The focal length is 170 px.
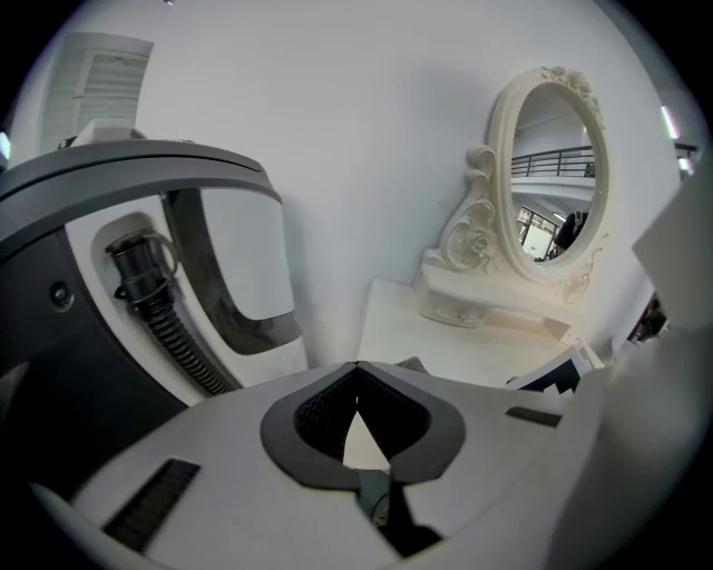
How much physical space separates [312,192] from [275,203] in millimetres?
218

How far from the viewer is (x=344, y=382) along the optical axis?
0.087 m

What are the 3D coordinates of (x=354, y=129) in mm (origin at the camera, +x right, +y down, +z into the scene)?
(-1, -387, 338)

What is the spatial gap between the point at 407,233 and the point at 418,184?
5.23 inches

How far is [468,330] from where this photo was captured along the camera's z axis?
363 millimetres

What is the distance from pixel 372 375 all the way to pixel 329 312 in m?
0.552

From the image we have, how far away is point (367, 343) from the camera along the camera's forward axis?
0.982 feet

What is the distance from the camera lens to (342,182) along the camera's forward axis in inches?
16.12

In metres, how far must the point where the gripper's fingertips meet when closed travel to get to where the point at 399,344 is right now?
0.221

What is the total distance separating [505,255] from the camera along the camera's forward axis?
1.218 ft

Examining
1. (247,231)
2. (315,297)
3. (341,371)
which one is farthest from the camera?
(315,297)

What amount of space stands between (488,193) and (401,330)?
0.390m

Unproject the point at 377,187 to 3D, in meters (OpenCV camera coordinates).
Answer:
(0.056, -0.248, 0.403)

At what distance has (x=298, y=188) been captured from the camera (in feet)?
1.430

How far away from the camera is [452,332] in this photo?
1.156ft

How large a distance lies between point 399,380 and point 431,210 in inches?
17.38

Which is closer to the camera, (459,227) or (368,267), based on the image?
(459,227)

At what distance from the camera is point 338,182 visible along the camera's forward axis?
0.411m

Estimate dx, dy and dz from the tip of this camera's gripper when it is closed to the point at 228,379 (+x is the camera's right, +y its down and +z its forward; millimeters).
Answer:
(-169, 70, 57)

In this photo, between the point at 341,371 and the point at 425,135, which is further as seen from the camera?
the point at 425,135

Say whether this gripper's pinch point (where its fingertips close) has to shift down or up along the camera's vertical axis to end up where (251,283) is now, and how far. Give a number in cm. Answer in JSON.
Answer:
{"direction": "up", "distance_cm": 5.2}

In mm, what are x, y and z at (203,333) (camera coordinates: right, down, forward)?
(-151, 51, 130)

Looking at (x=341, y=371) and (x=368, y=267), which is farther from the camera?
(x=368, y=267)

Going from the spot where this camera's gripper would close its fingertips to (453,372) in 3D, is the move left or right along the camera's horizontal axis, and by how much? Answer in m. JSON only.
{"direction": "right", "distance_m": 0.171}

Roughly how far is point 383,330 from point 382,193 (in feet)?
1.115

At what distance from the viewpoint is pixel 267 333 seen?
0.265 meters

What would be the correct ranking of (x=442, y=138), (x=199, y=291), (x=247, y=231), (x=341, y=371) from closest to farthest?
(x=341, y=371)
(x=199, y=291)
(x=247, y=231)
(x=442, y=138)
